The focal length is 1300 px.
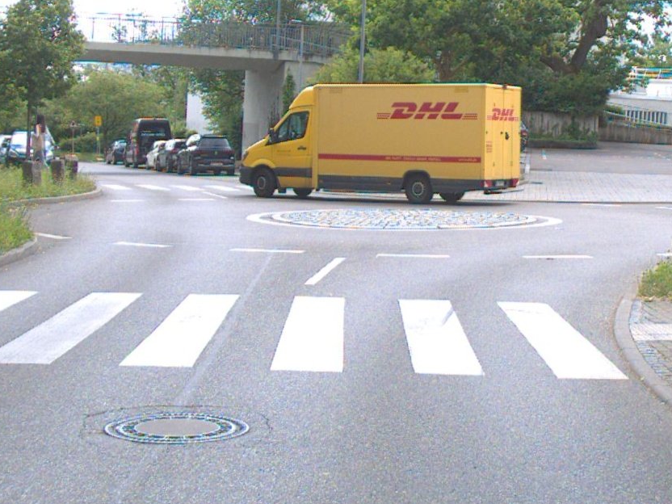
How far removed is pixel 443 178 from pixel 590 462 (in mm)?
23428

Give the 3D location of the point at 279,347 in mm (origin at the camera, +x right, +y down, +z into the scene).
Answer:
(-415, 681, 9894)

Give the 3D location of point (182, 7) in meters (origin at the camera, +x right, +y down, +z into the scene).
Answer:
(-8.13, -12.37, 69.12)

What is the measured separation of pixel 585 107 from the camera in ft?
201

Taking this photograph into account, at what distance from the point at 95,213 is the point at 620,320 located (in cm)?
1501

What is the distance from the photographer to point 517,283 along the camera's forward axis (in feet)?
46.7

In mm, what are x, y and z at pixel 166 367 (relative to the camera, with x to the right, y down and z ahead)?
(-1142, 740, 8991)

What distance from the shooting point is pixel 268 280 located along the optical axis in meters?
14.1

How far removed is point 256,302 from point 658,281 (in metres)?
4.37

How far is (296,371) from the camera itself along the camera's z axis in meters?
8.89

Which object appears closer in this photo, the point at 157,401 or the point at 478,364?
the point at 157,401

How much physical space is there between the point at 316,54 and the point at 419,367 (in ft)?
205

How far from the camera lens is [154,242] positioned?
1876cm

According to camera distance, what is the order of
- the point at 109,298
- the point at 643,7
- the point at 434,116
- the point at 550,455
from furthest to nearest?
the point at 643,7 > the point at 434,116 > the point at 109,298 > the point at 550,455

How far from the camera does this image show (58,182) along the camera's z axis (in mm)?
29402

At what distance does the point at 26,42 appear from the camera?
130 feet

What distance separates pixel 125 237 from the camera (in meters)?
19.7

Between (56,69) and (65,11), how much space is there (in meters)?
1.72

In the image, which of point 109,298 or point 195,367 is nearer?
point 195,367

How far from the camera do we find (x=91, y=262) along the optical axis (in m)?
16.0

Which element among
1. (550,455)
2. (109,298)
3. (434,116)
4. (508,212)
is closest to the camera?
(550,455)

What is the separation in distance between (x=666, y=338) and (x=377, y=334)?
2339mm
